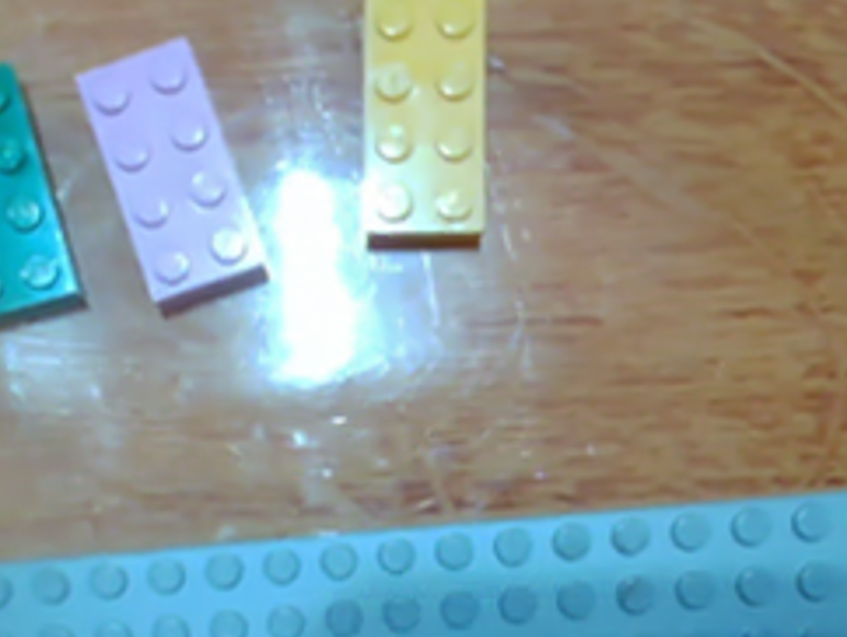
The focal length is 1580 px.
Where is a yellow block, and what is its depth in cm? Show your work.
Position in the image: (421, 22)
Edge pixels: (365, 117), (484, 117)
Size in pixels = 484 - 365 = 119 px
Physical size: about 1.5 cm
Depth = focal length * physical size / size in pixels = 1580 * 1.5 / 119 = 19.9 cm
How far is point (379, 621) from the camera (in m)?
0.208
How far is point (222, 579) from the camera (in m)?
0.208
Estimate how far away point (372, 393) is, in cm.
21.1
